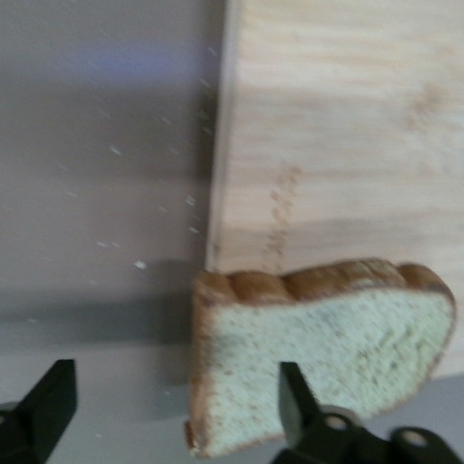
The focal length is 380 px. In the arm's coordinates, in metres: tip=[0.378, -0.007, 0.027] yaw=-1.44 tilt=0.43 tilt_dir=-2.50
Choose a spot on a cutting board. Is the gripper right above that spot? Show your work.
Cutting board: pixel (366, 137)
Spot straight below the gripper: (168, 320)
Gap right in the image ≈ 0.083 m
Gap up in the image ≈ 0.093 m
Image right, in the arm's axes = (cos(yaw), sin(yaw)) = (cos(-1.44), sin(-1.44)) = (0.130, -0.991)
Image up, in the arm's axes = (-sin(yaw), cos(yaw)) = (0.991, 0.130)
Move = gap right * image right + gap up * image up = 0.083 * (0.130, -0.991) + 0.093 * (0.991, 0.130) = (0.103, -0.070) m
New position = tip + move = (0.378, -0.007) + (0.103, -0.070) = (0.481, -0.077) m
Distance to move = sqrt(0.103^2 + (-0.070)^2) = 0.125 m
Lined up (within 0.02 m)? 0.125 >= 0.02, so no
